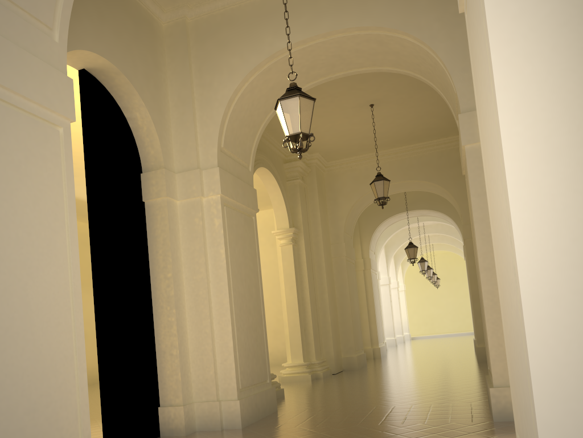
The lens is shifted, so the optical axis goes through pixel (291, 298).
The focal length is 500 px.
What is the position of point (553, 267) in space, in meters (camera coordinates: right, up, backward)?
(1.12, 0.13, -2.12)

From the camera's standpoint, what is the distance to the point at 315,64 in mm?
8054

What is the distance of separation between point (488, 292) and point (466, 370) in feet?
21.2

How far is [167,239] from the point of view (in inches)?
297

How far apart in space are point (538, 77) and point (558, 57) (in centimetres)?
11

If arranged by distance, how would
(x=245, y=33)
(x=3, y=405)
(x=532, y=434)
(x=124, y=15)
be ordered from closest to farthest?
1. (x=532, y=434)
2. (x=3, y=405)
3. (x=124, y=15)
4. (x=245, y=33)

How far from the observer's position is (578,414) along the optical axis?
6.81ft

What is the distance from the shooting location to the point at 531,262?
2.15m

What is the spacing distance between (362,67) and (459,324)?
34306mm

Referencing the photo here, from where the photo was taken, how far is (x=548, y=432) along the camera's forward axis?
211cm

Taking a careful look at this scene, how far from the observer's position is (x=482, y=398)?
26.4 feet

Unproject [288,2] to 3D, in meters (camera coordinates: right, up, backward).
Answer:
(-0.04, 4.41, -7.44)

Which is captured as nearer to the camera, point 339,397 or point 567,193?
point 567,193

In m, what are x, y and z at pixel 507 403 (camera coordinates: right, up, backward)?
(2.70, -1.31, -6.24)

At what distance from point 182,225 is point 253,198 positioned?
5.30ft

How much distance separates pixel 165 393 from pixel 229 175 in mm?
3545

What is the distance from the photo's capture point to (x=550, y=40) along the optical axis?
2156 mm

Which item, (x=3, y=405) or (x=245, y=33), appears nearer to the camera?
(x=3, y=405)

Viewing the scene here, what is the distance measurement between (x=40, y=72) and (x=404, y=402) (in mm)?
6845

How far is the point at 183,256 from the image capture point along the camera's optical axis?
7781mm

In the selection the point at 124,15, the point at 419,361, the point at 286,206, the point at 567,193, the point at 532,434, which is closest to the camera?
the point at 567,193

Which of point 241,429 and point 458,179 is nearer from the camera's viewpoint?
point 241,429

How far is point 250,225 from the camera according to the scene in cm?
871
